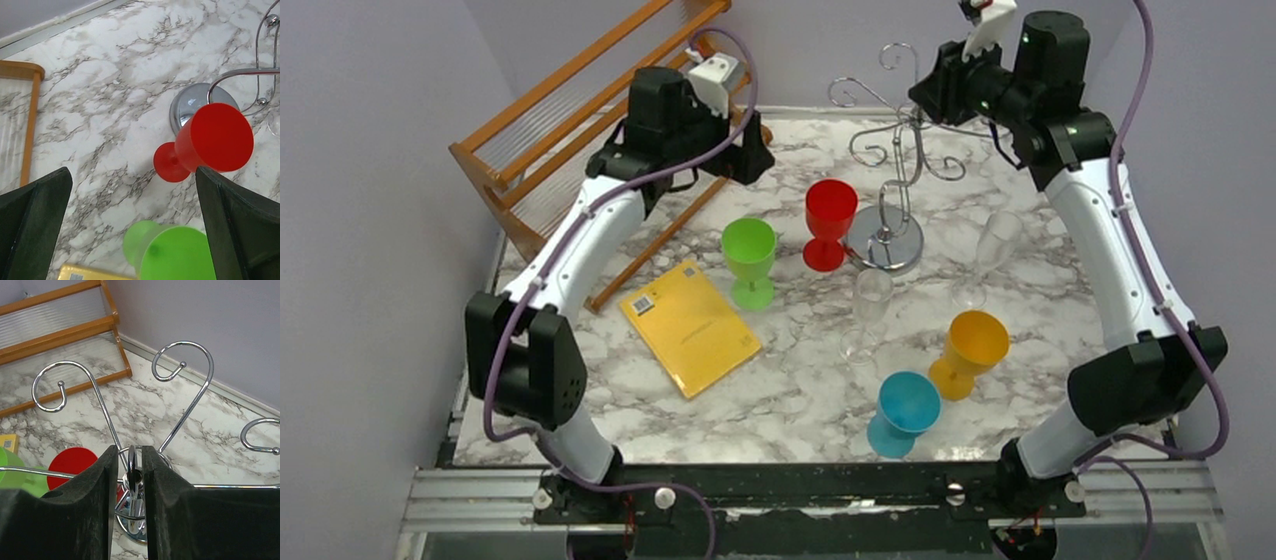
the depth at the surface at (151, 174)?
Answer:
0.40 m
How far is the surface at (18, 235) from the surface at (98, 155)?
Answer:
0.31 m
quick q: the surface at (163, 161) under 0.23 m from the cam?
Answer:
Nope
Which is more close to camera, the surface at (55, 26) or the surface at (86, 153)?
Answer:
The surface at (86, 153)
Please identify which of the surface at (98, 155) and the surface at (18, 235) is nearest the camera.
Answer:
The surface at (18, 235)
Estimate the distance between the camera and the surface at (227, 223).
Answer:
0.10 m
